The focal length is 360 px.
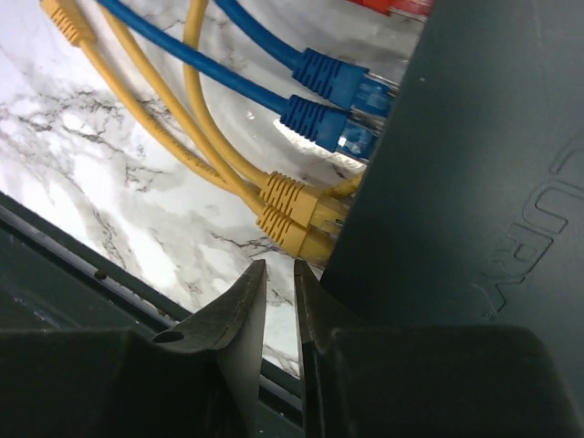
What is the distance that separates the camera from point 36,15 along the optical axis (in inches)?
7.27

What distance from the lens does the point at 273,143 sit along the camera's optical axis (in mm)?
154

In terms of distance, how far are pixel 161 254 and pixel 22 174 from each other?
4.86 inches

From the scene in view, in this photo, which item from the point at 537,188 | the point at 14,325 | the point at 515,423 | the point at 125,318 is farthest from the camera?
the point at 14,325

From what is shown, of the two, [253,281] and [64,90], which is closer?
[253,281]

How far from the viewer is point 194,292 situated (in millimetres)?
209

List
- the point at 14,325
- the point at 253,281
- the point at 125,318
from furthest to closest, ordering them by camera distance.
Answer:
the point at 14,325, the point at 125,318, the point at 253,281

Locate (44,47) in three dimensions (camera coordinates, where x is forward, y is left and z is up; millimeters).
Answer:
(191, 135, 93)

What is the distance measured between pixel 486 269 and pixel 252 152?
0.103 meters

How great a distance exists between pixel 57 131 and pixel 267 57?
0.485ft

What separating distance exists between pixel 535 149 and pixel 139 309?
0.785 ft

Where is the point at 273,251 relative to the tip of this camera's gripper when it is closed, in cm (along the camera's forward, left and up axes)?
(2.5, 0.4, 0.5)

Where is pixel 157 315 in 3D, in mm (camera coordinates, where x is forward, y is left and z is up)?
(235, 90, -62)

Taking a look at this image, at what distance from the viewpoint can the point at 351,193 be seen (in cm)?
14.4

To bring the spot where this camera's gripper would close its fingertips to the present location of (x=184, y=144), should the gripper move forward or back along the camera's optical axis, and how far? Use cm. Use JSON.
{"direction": "forward", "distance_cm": 2.5}

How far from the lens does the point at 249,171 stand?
6.11 inches

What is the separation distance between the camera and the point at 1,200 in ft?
0.869

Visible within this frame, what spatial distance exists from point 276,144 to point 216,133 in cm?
2.7

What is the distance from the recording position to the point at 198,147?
162mm

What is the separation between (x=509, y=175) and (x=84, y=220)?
0.236 metres

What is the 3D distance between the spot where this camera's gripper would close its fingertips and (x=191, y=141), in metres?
0.076

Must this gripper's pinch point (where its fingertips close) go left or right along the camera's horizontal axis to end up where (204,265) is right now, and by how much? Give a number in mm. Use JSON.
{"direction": "left", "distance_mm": 43}

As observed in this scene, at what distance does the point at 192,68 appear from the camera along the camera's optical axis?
0.150 m

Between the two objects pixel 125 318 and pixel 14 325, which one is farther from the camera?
pixel 14 325

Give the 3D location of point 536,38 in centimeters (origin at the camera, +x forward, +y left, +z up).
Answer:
(8.4, -5.7, 4.3)

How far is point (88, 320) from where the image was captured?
267 millimetres

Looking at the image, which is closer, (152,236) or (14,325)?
(152,236)
